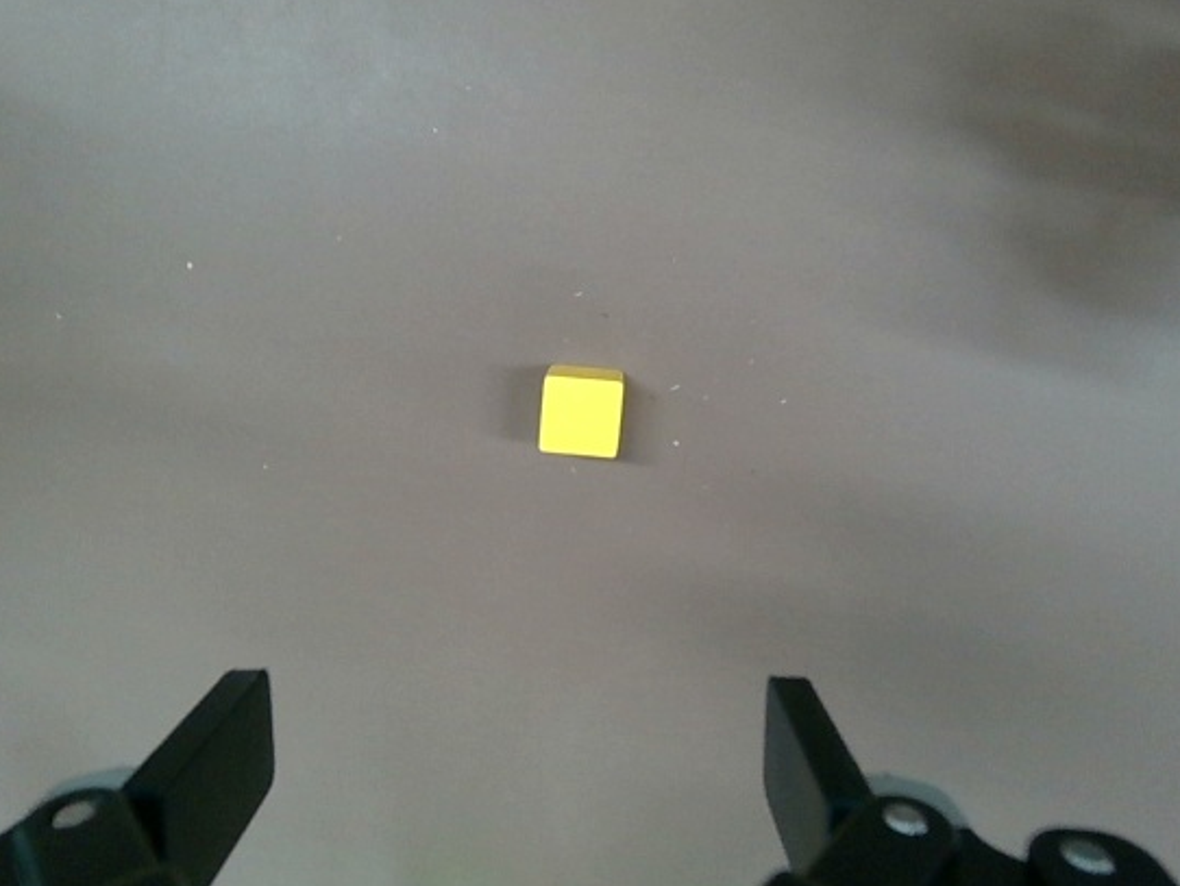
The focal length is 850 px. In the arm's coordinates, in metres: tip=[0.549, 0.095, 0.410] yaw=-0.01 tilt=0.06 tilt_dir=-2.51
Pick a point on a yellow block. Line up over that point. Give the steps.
Yellow block: at (584, 399)
Spot straight below the gripper: (589, 397)
Error right in the image ≈ -0.003 m
Error up in the image ≈ -0.002 m
Image right, in the arm's axes = (cos(yaw), sin(yaw)) = (cos(-0.01), sin(-0.01)) = (1.000, -0.010)
Image up, in the arm's axes = (-sin(yaw), cos(yaw)) = (0.010, 1.000)
Move = error right * image right + error up * image up = -0.003 * (1.000, -0.010) + (-0.002) * (0.010, 1.000) = (-0.003, -0.002) m
Target = tip + move = (0.549, 0.095) + (-0.003, -0.002) = (0.546, 0.093) m
Distance to move = sqrt((-0.003)^2 + (-0.002)^2) = 0.004 m
Lined up to begin with (within 0.02 m)? 0.004 < 0.02, so yes
